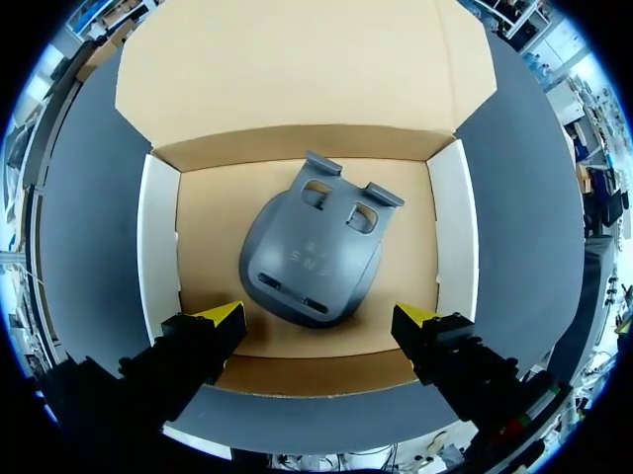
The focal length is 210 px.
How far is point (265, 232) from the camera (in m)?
0.11
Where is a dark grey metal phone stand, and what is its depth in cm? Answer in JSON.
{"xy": [311, 248], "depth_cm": 11.0}
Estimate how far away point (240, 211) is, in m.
0.13
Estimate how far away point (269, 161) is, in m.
0.13
